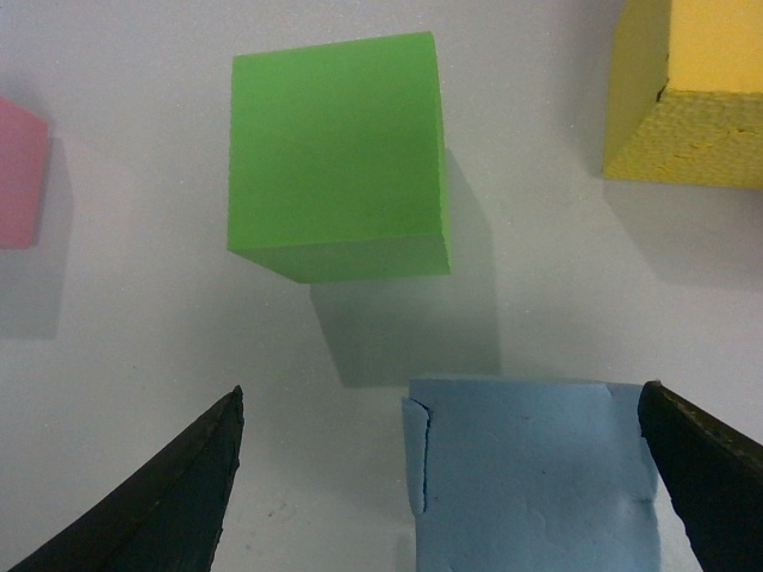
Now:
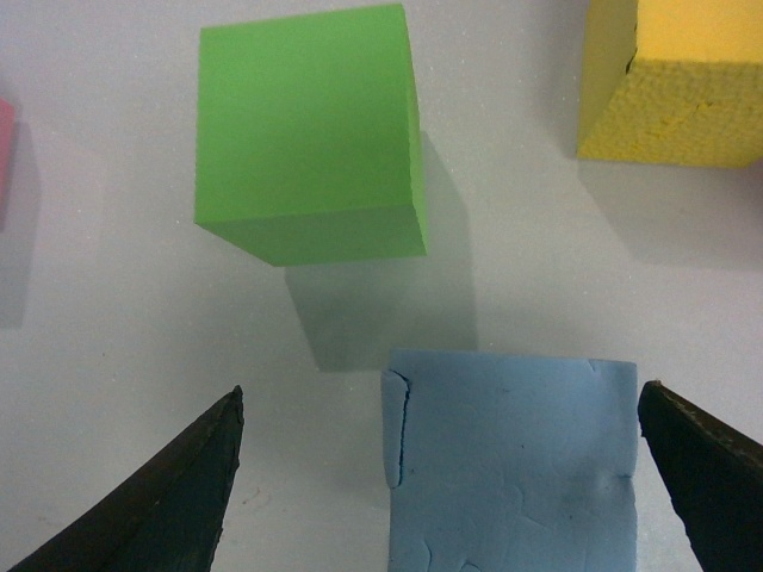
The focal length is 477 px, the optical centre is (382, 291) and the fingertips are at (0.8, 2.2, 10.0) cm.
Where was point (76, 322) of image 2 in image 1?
[107, 334]
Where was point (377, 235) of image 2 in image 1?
[404, 258]
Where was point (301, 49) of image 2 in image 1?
[330, 78]
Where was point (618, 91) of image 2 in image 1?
[647, 118]
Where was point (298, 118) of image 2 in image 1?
[328, 147]
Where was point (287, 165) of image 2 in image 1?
[318, 193]
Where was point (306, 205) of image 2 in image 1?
[337, 234]
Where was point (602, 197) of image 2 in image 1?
[628, 216]
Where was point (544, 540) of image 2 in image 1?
[568, 564]
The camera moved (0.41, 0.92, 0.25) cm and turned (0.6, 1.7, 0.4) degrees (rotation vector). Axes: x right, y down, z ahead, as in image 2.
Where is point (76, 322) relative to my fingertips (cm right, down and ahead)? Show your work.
Same point in image 1: (107, 334)
Lens distortion: small
With the camera's turn undone = (107, 334) rotated by (-0.6, -1.7, -0.4) degrees = (88, 342)
Parallax in y = 342 - 322 = 20 px
Pixels from centre = 342 - 291 = 51 px
Depth = (focal length * move down - pixels from centre * move ahead) / parallax = (477 * 0.92 - 51 * 0.25) / 20 = (438.84 - 12.75) / 20 = 426.09 / 20 = 21.3 cm
Right of the camera = (x - centre x) * depth / focal length = (76 - 382) * 21.3 / 477 = -13.7 cm
Down from the camera = (y - centre y) * depth / focal length = (322 - 291) * 21.3 / 477 = 1.4 cm
From the fingertips = (right, down, depth) - fingertips = (-13.7, 1.4, 21.3) - (0.8, 2.2, 10.0) = (-14.5, -0.8, 11.3) cm
Between the fingers? no
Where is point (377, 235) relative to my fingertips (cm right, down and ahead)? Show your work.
Same point in image 1: (404, 258)
Lens distortion: small
With the camera's turn undone = (404, 258) rotated by (-0.6, -1.7, -0.4) degrees = (390, 263)
Parallax in y = 263 - 235 = 28 px
Pixels from centre = 263 - 291 = -28 px
Depth = (focal length * move down - pixels from centre * move ahead) / parallax = (477 * 0.92 - (-28) * 0.25) / 28 = (438.84 - (-7)) / 28 = 445.84 / 28 = 15.9 cm
Right of the camera = (x - centre x) * depth / focal length = (377 - 382) * 15.9 / 477 = -0.2 cm
Down from the camera = (y - centre y) * depth / focal length = (235 - 291) * 15.9 / 477 = -1.9 cm
From the fingertips = (right, down, depth) - fingertips = (-0.2, -1.9, 15.9) - (0.8, 2.2, 10.0) = (-1.0, -4.1, 5.9) cm
Between the fingers? no
